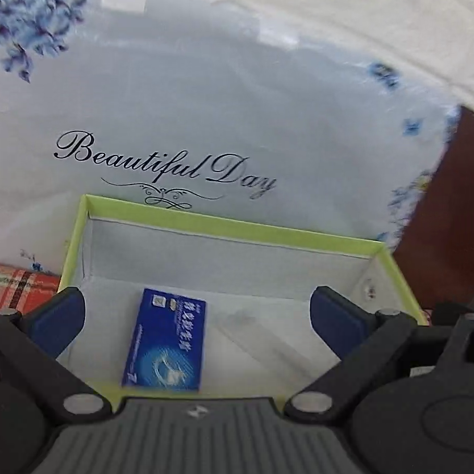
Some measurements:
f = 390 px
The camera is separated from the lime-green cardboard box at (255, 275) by 35.3 centimeters.
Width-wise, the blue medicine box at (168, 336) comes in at 5.6 centimeters.
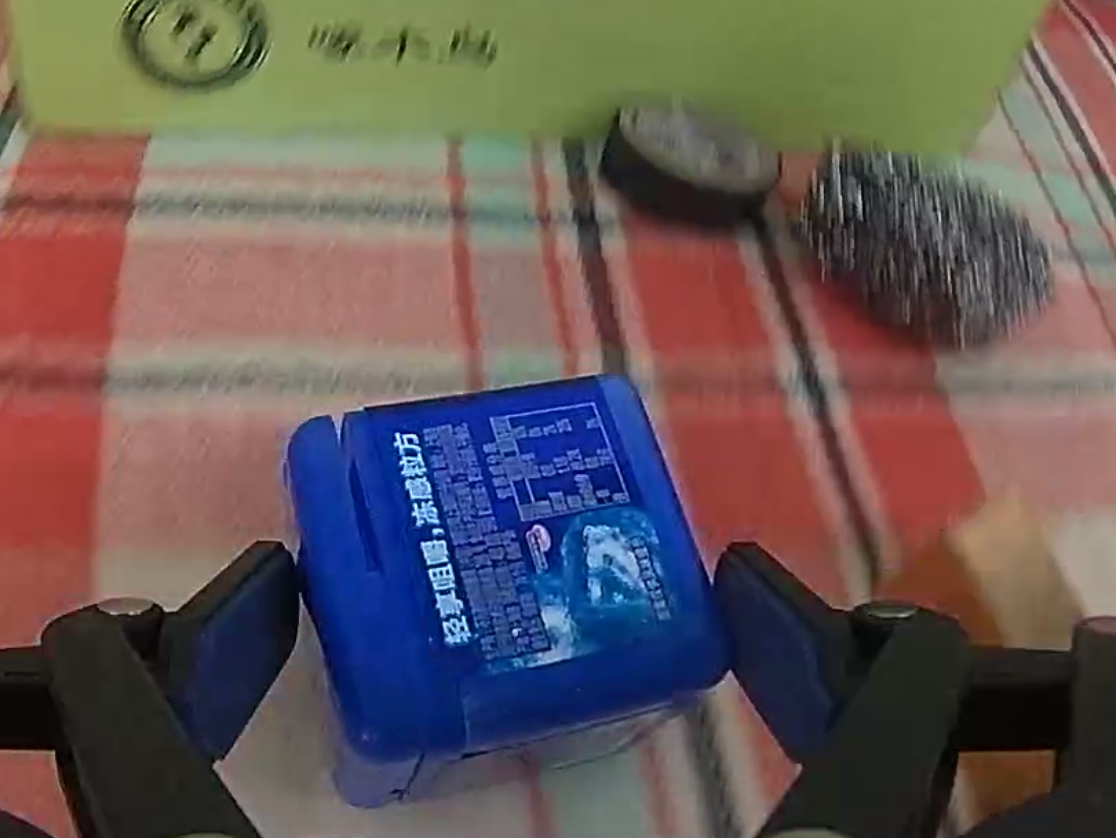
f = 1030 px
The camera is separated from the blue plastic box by 12.9 centimeters.
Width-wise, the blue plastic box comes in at 5.1 centimeters.
